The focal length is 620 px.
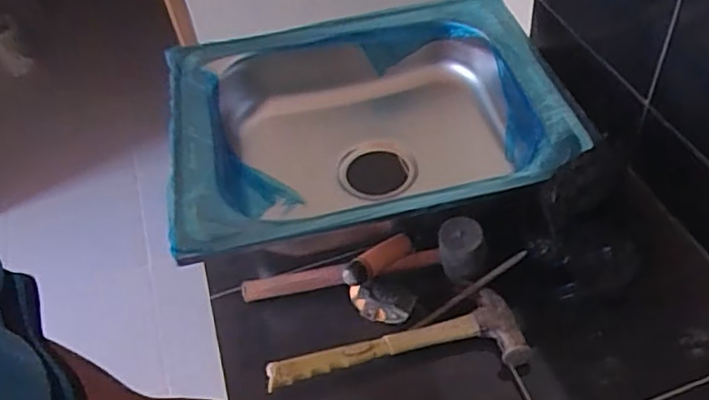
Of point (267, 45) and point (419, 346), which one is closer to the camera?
point (419, 346)

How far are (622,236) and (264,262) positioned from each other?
437mm

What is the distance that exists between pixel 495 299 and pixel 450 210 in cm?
11.2

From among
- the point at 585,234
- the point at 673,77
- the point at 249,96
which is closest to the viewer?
the point at 585,234

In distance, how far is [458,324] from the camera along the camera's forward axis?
68.6cm

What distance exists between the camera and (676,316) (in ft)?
2.180

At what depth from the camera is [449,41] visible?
3.215ft

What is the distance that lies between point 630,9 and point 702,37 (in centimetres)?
43.2

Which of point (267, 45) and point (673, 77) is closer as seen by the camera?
point (673, 77)

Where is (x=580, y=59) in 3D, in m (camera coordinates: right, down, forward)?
(0.462, -0.286, 1.238)

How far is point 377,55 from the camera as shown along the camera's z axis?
99.7 cm

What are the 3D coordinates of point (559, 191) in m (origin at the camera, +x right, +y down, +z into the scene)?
(0.216, -0.009, 0.639)

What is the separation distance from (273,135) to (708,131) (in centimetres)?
59.8

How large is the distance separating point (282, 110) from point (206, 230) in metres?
0.335

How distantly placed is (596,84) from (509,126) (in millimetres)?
494

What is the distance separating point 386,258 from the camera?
717 mm

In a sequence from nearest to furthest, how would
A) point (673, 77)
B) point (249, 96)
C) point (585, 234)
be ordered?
point (585, 234), point (673, 77), point (249, 96)

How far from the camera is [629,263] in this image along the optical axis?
659mm

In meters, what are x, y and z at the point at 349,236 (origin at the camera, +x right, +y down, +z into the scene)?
(-0.006, 0.043, 0.730)

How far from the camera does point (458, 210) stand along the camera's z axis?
2.300 feet

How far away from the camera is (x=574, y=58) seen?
123.3cm

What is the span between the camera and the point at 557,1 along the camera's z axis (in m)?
1.108

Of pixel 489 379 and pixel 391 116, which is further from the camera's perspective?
pixel 391 116
